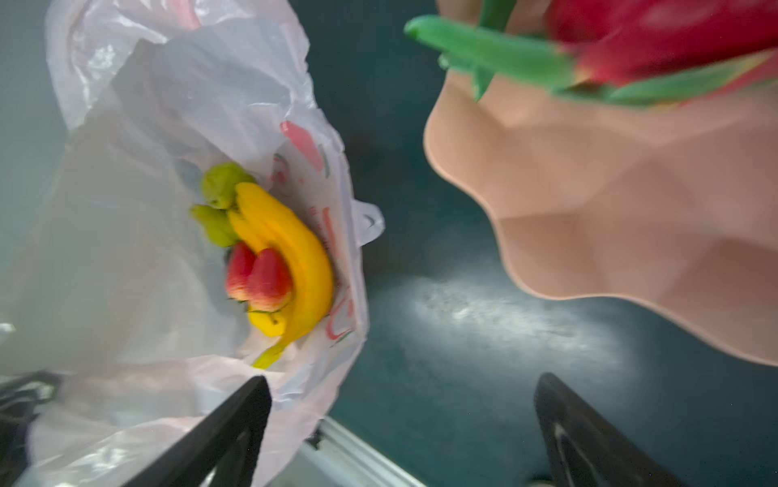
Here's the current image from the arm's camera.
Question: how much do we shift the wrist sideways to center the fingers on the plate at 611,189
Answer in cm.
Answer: right: 13.5 centimeters

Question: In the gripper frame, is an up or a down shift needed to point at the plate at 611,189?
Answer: up

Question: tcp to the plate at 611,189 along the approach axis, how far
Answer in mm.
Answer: 109 millimeters

